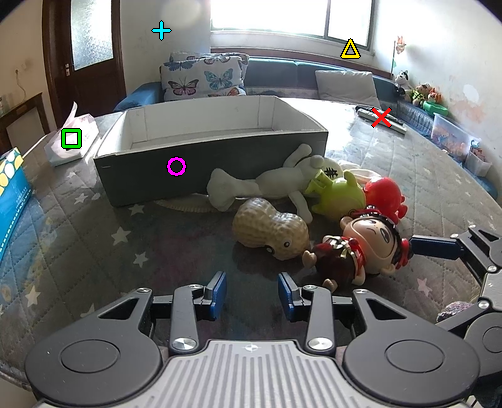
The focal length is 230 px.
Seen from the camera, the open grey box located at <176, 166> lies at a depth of two hundred thirty-seven millimetres.
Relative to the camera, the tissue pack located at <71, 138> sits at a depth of three hundred fifteen millimetres.
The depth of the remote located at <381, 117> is five hundred seventy-two millimetres.
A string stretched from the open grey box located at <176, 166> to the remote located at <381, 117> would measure six hundred twenty-four millimetres.
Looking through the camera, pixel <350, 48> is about two thousand one hundred twenty-eight millimetres away.
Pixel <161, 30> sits one thousand three hundred thirty-nine millimetres from the camera.
